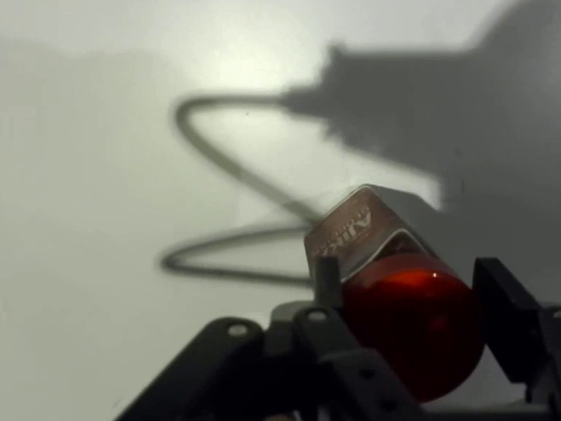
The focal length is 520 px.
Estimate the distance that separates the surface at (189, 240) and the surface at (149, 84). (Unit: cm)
7.8
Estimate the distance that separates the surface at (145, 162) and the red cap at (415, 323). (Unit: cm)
16.3
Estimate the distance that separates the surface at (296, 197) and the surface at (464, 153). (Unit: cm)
8.3
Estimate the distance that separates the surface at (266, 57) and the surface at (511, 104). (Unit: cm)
11.6
